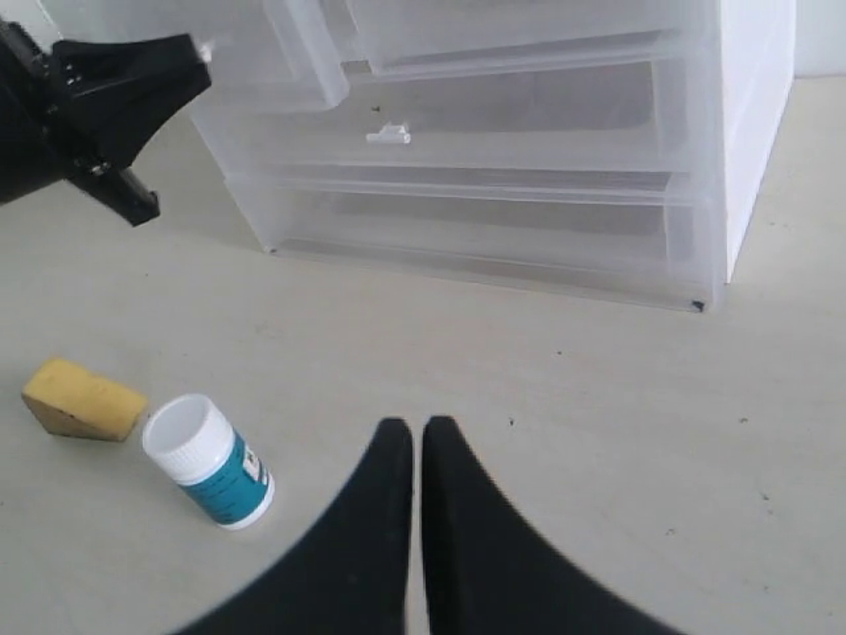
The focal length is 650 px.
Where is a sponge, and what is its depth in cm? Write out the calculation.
Location: (74, 402)
Opposite edges: (28, 382), (131, 429)
Size in pixels = √((131 - 28)² + (429 - 382)²) = 113 px
Physical size ≈ 7.2 cm
Depth = focal length · physical size / size in pixels = 650 · 7.2 / 113 = 41.4 cm
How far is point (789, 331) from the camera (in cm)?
33.4
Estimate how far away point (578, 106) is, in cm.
32.7
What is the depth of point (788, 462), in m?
0.28
